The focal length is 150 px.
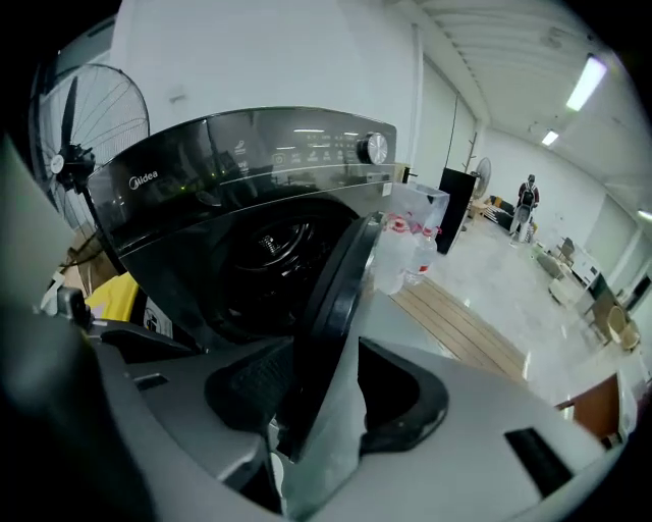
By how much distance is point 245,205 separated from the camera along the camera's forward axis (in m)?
0.197

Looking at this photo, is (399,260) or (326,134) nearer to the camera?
(326,134)

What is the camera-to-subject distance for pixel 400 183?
1.406m

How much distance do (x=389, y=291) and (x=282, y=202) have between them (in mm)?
969

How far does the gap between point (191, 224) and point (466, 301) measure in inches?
72.85

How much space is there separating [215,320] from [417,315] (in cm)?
110.2

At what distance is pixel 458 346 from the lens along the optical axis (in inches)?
29.19

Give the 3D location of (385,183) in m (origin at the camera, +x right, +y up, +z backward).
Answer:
(0.143, 0.191, -0.334)

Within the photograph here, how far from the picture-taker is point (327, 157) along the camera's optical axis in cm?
22.4

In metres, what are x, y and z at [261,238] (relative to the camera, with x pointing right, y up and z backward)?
(-0.112, 0.041, -0.252)

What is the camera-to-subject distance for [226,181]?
16.8cm

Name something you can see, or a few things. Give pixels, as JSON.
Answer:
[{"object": "fan", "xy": [71, 121]}]

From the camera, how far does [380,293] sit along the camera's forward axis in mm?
1031

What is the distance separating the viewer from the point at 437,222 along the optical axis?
1.333 meters

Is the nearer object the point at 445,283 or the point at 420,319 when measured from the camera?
the point at 420,319

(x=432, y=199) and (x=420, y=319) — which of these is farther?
(x=432, y=199)

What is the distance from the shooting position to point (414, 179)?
150.6 cm

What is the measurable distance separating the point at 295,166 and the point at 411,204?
52.01 inches
